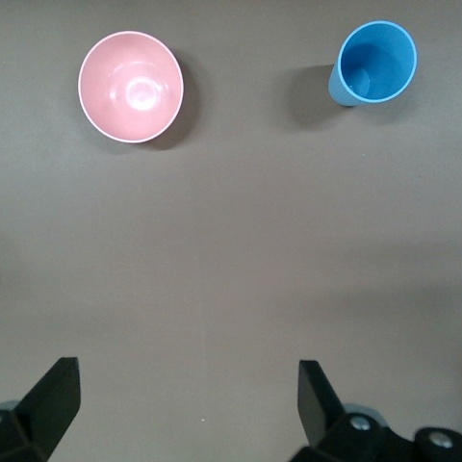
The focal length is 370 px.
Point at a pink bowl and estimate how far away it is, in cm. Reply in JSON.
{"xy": [130, 81], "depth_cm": 51.6}
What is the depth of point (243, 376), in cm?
58.0
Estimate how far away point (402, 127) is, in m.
0.506
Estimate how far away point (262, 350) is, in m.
0.571
